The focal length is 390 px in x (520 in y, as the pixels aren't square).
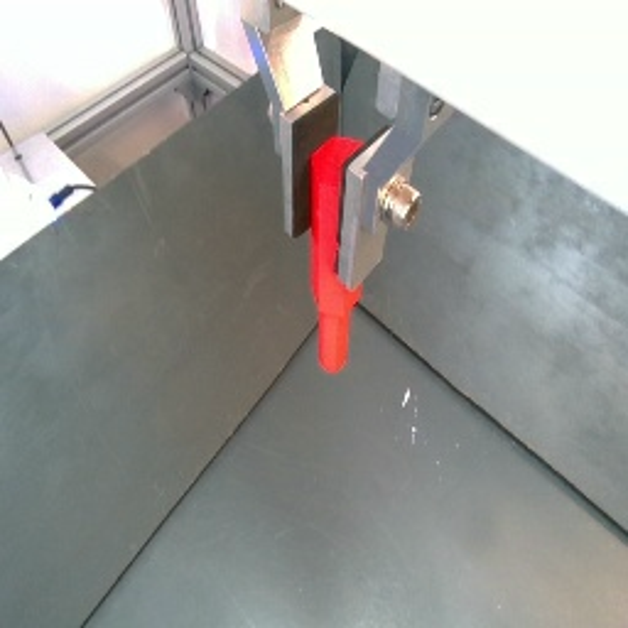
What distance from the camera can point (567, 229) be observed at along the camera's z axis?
0.35 metres

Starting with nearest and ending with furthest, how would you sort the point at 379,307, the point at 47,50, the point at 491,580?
the point at 491,580
the point at 379,307
the point at 47,50

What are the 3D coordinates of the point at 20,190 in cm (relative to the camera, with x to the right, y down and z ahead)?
(-32.4, -10.8, 43.1)

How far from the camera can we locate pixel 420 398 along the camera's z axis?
41.1 centimetres

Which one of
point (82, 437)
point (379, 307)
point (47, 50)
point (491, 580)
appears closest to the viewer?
point (82, 437)

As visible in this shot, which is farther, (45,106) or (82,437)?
(45,106)

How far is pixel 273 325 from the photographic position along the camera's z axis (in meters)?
0.41

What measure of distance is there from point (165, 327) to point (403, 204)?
0.937ft

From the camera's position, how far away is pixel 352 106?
1.566 feet

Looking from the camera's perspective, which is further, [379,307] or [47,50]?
[47,50]

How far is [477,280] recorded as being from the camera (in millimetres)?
395

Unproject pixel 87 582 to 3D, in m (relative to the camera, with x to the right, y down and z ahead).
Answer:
(-0.179, 0.163, 0.311)

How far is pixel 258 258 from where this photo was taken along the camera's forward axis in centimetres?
40.0

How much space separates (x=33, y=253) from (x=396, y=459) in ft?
1.12

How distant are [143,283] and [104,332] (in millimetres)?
44

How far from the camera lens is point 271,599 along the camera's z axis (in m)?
0.33

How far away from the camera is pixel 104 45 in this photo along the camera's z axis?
0.72 m

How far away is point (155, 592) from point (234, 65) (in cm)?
71.6

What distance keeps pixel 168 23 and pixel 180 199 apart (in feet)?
2.00

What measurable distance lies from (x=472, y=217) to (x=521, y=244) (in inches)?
1.97

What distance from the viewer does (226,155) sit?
37.7 centimetres

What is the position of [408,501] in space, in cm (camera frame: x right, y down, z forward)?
(9.6, 13.1, 36.2)

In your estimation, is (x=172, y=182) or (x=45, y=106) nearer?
(x=172, y=182)
